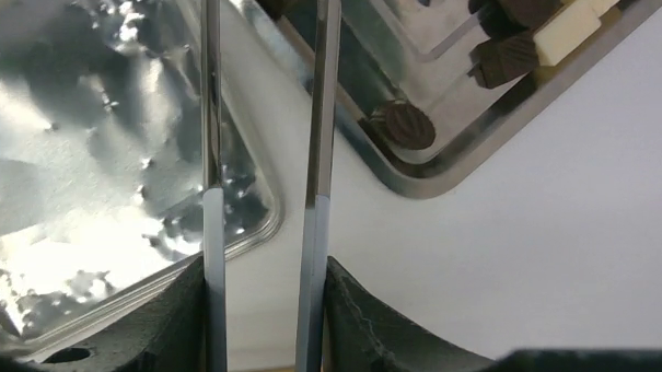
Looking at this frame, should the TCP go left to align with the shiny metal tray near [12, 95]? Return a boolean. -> true
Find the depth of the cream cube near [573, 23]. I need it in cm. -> 26.1cm
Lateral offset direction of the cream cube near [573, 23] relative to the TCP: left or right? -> right
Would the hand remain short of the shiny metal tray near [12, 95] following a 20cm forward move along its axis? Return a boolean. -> false
